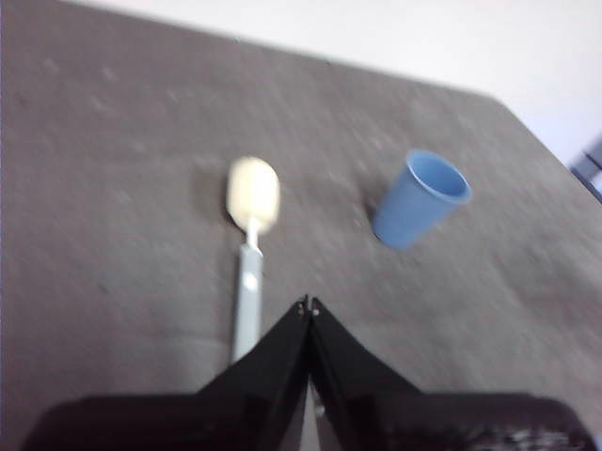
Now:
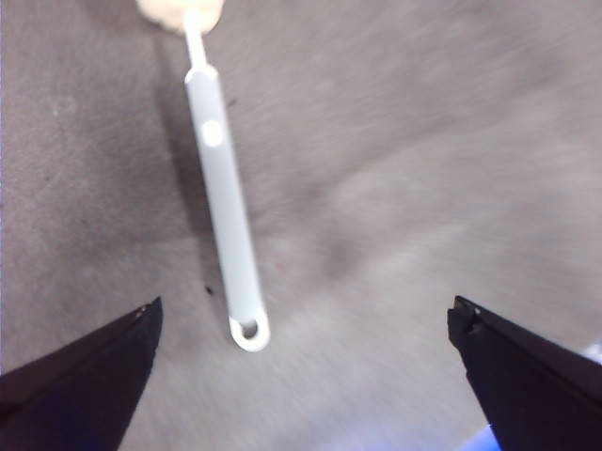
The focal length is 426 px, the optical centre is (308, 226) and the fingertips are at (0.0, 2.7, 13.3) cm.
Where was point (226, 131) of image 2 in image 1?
[259, 284]
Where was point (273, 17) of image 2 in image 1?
[298, 237]
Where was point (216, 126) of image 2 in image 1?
[254, 280]
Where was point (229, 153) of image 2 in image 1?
[257, 298]
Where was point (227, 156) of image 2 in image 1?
[255, 298]
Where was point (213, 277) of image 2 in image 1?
[224, 370]
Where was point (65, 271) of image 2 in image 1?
[130, 338]
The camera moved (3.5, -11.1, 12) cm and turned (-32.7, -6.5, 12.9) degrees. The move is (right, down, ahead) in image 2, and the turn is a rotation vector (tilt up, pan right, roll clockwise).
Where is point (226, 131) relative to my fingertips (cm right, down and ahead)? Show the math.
Match in image 1: (259, 284)
Lens distortion: small
Without the rotation = (259, 284) rotated by (32.7, 6.5, -12.9) degrees = (292, 35)
Shift in y = 35 - 131 = -96 px
Pixels from centre = 35 - 226 = -191 px
Depth = (focal length · move down - pixels from centre · move ahead) / shift = (426 · (-11.1) - (-191) · 12) / (-96) = (-4728.6 - (-2292)) / (-96) = -2436.6 / (-96) = 25.4 cm
Right of the camera = (x - centre x) · depth / focal length = (226 - 308) · 25.4 / 426 = -4.9 cm
Down from the camera = (y - centre y) · depth / focal length = (131 - 226) · 25.4 / 426 = -5.7 cm
Offset = (right, down, depth) - fingertips = (-4.9, -5.7, 25.4) - (0.0, 2.7, 13.3) = (-4.9, -8.4, 12.1) cm
Would the fingertips close on that exact spot? no
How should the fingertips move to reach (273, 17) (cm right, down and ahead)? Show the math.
Match in image 1: (298, 237)
Lens distortion: small
Without the rotation = (298, 237) rotated by (32.7, 6.5, -12.9) degrees = (322, -34)
Shift in y = -34 - 17 = -51 px
Pixels from centre = -34 - 226 = -260 px
Depth = (focal length · move down - pixels from centre · move ahead) / shift = (426 · (-11.1) - (-260) · 12) / (-51) = (-4728.6 - (-3120)) / (-51) = -1608.6 / (-51) = 31.5 cm
Right of the camera = (x - centre x) · depth / focal length = (273 - 308) · 31.5 / 426 = -2.6 cm
Down from the camera = (y - centre y) · depth / focal length = (17 - 226) · 31.5 / 426 = -15.5 cm
Offset = (right, down, depth) - fingertips = (-2.6, -15.5, 31.5) - (0.0, 2.7, 13.3) = (-2.6, -18.2, 18.2) cm
Would the fingertips close on that exact spot? no
